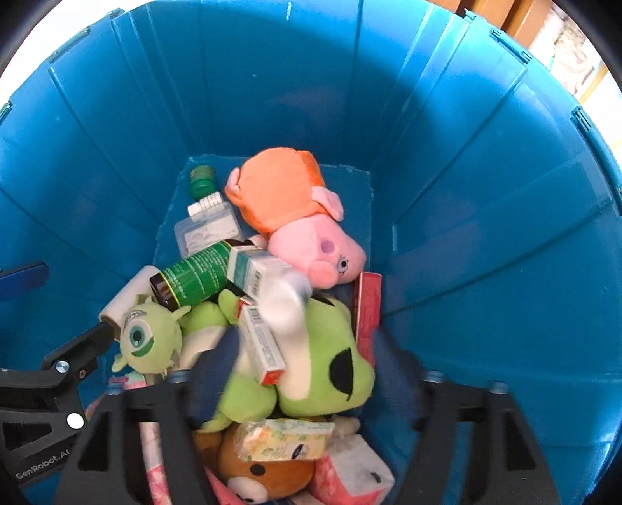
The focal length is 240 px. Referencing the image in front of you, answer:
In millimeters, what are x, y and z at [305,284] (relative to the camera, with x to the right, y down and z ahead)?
(-2, 17, 211)

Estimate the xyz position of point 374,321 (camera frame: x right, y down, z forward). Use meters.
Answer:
(0.075, 0.064, 0.256)

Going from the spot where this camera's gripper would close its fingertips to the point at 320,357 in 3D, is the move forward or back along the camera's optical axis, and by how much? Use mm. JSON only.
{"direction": "forward", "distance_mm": 44}

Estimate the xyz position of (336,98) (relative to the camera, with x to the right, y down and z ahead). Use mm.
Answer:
(33, -195, 230)

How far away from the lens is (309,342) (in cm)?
17.9

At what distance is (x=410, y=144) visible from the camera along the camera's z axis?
22.8cm

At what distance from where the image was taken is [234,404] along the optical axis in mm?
150

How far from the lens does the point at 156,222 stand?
281 millimetres

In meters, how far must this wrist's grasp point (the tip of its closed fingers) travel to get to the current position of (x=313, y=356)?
0.05

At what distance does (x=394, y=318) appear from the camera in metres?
0.23

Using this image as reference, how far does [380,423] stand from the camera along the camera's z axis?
0.678 ft

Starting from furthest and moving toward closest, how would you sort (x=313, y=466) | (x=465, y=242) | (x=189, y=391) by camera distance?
(x=313, y=466) > (x=465, y=242) > (x=189, y=391)

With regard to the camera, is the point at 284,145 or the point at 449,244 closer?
the point at 449,244

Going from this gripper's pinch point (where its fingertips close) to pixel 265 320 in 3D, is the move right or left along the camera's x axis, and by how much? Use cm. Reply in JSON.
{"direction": "left", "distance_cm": 3.7}

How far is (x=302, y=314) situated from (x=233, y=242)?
0.12m

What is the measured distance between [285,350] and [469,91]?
0.848ft

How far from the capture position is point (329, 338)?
18.5cm

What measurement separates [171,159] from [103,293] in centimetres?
20.7

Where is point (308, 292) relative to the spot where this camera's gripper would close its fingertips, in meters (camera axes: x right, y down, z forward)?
(-0.001, -0.012, 0.082)

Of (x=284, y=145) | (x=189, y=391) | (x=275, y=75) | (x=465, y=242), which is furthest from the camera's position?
(x=284, y=145)

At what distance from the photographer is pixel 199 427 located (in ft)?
0.20

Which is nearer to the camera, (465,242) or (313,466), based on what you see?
(465,242)

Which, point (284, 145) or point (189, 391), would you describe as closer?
point (189, 391)

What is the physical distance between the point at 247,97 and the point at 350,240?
0.711 ft

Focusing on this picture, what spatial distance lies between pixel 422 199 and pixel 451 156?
0.184ft

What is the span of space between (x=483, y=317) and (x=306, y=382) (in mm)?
133

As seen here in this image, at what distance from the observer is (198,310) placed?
225mm
